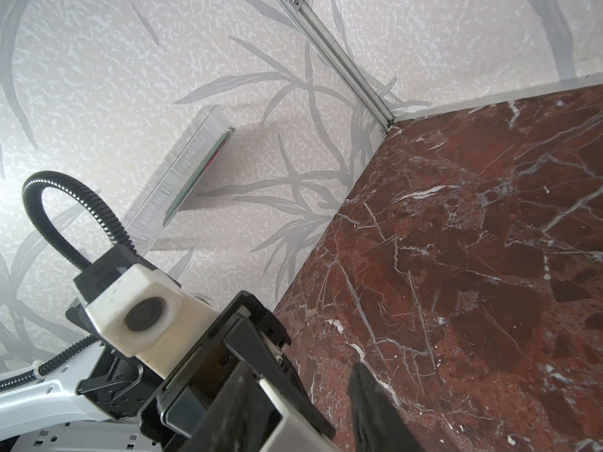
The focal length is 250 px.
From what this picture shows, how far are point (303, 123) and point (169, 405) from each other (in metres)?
0.647

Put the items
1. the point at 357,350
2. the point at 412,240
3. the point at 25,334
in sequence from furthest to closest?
1. the point at 25,334
2. the point at 412,240
3. the point at 357,350

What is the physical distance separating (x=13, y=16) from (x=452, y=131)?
0.829 m

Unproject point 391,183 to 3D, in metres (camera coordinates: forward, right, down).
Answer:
(0.570, 0.199, -0.089)

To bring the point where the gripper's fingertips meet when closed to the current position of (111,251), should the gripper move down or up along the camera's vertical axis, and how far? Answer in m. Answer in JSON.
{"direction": "up", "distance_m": 0.038}

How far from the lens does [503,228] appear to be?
343mm

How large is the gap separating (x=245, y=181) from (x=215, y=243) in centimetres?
17.1

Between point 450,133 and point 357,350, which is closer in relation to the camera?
point 357,350

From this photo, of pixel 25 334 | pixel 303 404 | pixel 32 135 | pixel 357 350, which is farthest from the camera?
pixel 25 334

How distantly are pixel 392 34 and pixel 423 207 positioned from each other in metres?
0.343

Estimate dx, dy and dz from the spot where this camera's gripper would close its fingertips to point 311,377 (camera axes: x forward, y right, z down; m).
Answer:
(0.364, 0.021, 0.205)

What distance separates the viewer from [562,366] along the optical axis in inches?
9.46

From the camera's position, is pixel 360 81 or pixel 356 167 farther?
pixel 356 167

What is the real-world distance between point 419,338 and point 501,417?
0.109 meters

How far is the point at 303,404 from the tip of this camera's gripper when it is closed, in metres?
0.053

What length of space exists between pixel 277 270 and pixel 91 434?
48.3 centimetres

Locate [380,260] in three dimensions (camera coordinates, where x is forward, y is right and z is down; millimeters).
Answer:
(478, 147, 61)

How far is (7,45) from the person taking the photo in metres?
0.449

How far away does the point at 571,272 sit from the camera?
0.884ft

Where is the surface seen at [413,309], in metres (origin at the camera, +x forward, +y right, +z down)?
(0.379, 0.165, 0.116)

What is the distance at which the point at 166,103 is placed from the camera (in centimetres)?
55.7

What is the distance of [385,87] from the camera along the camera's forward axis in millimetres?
664

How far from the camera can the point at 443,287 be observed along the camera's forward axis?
0.362m

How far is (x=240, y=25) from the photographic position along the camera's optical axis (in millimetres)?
579

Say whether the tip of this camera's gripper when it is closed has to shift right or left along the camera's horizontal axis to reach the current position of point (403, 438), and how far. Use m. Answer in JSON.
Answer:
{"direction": "right", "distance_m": 0.027}

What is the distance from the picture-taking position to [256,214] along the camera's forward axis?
0.687 meters

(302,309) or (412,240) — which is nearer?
(412,240)
